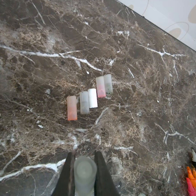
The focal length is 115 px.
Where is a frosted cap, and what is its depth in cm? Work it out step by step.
Pixel: (85, 171)
Opposite edges: (74, 175), (96, 175)
Size in pixels = 96 - 74 = 22 px
True size ≈ 1.3 cm
Depth = focal length * true size / size in pixels = 115 * 1.3 / 22 = 6.8 cm
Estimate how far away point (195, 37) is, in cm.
46.3
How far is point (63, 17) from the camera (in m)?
0.225
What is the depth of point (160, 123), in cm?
28.3
